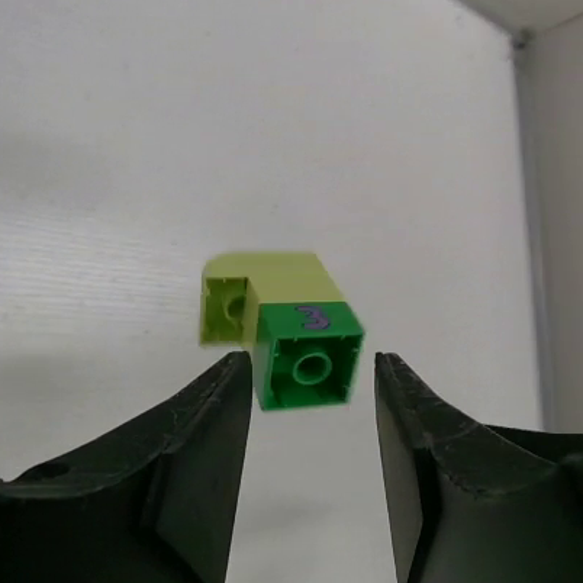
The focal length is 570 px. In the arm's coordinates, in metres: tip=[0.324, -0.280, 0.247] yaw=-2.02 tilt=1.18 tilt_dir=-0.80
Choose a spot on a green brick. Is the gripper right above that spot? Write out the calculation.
Green brick: pixel (306, 351)
Going straight down, the gripper lands at: (57, 382)
Offset right in the image ≈ 0.010 m
Offset up in the image ≈ 0.005 m
Image right, in the arm's axes = (cos(yaw), sin(yaw)) = (cos(-2.02), sin(-2.02)) = (-0.434, -0.901)
Image up, in the arm's axes = (-sin(yaw), cos(yaw)) = (0.901, -0.434)
Move = offset right · image right + offset up · image up = 0.010 · (-0.434, -0.901) + 0.005 · (0.901, -0.434) = (0.000, -0.011) m
Target = tip + move = (0.324, -0.280) + (0.000, -0.011) = (0.324, -0.291) m
Distance to move = √(0.000² + (-0.011)²) = 0.011 m
Lined up (within 0.02 m)? 0.011 < 0.02, so yes
